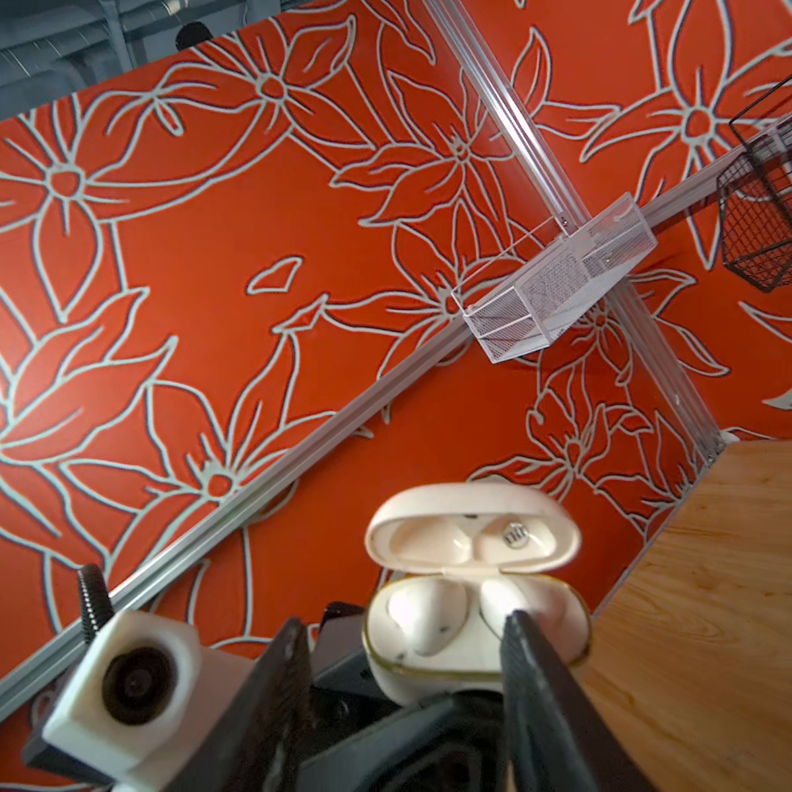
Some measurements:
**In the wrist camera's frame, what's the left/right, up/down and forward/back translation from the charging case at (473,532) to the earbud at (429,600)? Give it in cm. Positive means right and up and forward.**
(-1.2, -1.0, -1.4)

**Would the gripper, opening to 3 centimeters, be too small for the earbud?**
no

